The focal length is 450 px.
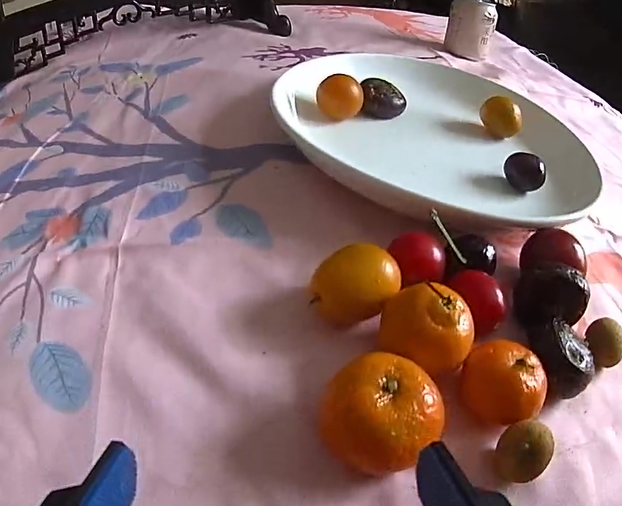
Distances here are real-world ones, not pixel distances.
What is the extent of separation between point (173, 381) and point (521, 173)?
0.847ft

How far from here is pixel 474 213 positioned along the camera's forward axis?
0.223 metres

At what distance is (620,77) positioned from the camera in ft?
4.122

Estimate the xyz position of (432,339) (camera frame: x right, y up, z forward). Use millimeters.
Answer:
(48, -33, 169)

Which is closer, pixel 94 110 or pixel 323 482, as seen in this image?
pixel 323 482

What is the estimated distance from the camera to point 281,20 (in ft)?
1.800

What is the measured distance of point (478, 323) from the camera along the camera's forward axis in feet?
0.644

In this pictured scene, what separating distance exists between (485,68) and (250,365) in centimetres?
51.7

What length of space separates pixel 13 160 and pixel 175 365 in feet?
0.847

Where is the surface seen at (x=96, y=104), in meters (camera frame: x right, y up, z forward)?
(-0.196, 0.148, 0.375)

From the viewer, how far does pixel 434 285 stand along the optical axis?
0.594ft

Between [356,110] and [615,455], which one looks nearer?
[615,455]

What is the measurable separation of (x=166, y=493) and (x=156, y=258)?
0.410ft

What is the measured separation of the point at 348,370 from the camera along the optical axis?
0.511ft

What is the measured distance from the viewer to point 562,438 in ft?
0.558

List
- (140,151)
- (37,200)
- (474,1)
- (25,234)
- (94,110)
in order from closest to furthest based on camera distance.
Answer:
(25,234) < (37,200) < (140,151) < (94,110) < (474,1)

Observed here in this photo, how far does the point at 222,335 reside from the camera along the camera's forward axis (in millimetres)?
196

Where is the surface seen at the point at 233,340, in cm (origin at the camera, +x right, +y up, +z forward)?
(-3.4, -3.8, 19.4)

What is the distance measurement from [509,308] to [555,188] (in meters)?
0.141

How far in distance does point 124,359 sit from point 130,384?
14 millimetres

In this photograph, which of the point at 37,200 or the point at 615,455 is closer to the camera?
the point at 615,455

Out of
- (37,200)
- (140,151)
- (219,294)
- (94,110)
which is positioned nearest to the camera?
(219,294)

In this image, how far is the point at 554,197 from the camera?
0.297 m
